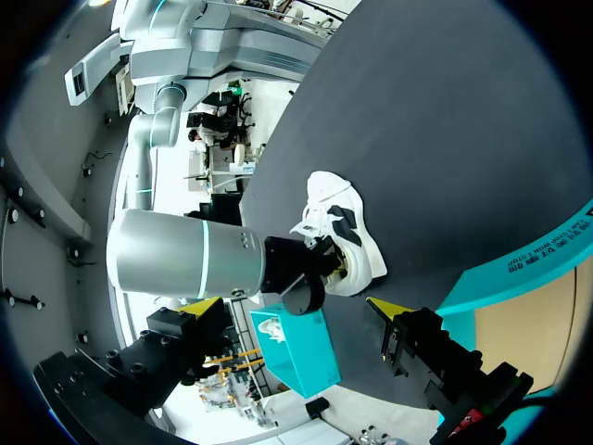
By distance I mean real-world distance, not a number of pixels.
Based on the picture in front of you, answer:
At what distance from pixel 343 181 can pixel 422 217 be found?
0.620ft

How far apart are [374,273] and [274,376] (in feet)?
11.626

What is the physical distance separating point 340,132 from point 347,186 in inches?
5.60

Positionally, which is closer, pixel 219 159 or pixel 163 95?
pixel 163 95

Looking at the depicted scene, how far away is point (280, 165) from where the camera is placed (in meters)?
0.702

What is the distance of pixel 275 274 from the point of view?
259 mm

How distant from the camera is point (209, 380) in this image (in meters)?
2.254

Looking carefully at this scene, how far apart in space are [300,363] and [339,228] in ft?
1.317

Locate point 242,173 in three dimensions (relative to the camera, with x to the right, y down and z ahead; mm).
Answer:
(-859, -879, 3071)

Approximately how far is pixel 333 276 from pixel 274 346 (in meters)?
0.618

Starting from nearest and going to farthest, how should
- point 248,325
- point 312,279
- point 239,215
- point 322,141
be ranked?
1. point 312,279
2. point 322,141
3. point 239,215
4. point 248,325

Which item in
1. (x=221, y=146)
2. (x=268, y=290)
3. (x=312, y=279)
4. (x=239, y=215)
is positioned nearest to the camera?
(x=312, y=279)

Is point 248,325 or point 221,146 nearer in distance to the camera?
point 248,325

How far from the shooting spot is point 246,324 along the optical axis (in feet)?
9.722

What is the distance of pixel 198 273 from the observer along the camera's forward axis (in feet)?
0.598

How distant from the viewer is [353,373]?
1.431 feet

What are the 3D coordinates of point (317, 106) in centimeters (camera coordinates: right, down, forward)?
(6.5, -34.0, 47.4)

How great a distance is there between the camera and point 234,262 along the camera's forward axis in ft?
0.675

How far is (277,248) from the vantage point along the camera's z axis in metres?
0.268

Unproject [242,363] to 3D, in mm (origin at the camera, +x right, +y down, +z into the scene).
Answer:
(-751, 1971, 2252)

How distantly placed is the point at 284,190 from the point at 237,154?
93.32 inches

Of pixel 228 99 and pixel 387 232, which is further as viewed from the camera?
pixel 228 99

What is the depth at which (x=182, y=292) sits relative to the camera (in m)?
0.182
